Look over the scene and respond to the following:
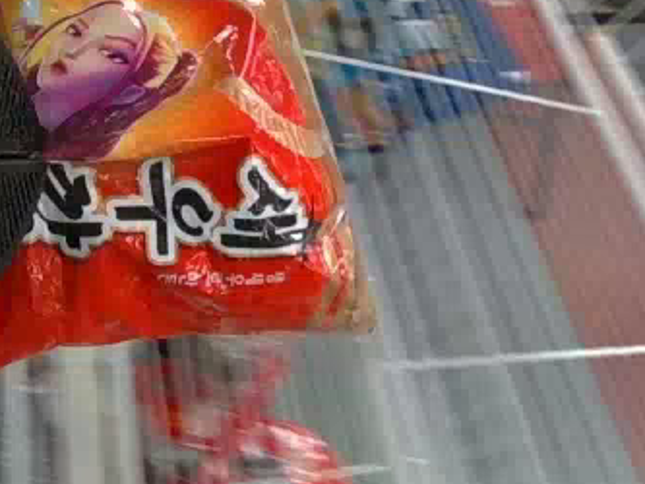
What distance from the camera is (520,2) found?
0.55 metres

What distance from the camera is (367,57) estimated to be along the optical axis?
1.790 ft

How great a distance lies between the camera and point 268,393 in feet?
2.24

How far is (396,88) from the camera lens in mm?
533

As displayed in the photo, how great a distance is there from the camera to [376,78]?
0.54 metres

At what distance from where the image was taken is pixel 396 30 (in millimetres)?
540
